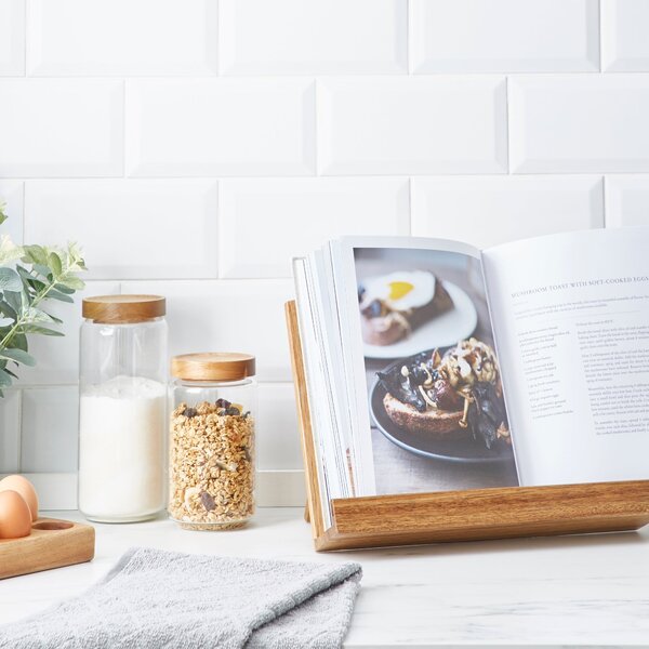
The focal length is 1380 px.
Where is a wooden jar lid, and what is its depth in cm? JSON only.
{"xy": [213, 366], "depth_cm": 133.8}
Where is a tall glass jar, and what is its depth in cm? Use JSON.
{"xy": [122, 408], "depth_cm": 138.4}
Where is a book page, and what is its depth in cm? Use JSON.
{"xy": [408, 335], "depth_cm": 129.0}
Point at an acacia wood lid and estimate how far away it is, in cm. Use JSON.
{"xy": [123, 308], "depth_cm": 138.1}
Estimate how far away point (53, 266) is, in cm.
140.3
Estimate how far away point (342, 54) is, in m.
1.49
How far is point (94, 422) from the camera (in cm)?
138.8
